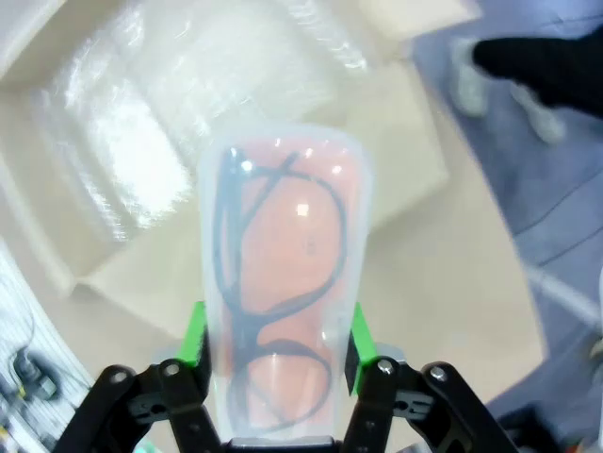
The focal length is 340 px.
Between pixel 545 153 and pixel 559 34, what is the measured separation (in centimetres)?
60.6

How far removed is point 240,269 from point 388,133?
0.200 metres

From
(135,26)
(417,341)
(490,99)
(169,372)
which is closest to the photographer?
(169,372)

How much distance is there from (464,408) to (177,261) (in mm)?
264

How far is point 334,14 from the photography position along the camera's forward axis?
0.290 m

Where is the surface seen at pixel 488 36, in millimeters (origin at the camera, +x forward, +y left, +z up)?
(1093, -771, 813)

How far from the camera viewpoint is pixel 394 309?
1.240 feet

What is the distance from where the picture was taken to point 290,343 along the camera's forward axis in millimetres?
125

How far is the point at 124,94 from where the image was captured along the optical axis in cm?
32.4

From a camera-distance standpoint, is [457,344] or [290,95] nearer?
[290,95]

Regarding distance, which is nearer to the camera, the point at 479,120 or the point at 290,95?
the point at 290,95

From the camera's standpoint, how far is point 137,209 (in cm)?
35.3

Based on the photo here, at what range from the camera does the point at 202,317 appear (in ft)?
0.430

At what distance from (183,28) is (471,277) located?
1.422 feet

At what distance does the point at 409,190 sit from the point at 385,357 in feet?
0.756

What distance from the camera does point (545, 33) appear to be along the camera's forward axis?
41.48 inches

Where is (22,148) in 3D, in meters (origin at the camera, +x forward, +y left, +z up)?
(0.270, 0.302, 0.091)

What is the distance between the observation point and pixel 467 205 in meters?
0.350

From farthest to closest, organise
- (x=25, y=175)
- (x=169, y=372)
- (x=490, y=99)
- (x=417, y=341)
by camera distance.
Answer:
(x=490, y=99), (x=417, y=341), (x=25, y=175), (x=169, y=372)

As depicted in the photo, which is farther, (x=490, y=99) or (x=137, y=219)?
(x=490, y=99)

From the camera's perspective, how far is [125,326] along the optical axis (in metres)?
0.396

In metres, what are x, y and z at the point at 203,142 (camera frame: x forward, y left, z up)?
(0.336, 0.103, 0.093)

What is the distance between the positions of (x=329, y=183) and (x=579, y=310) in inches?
76.49
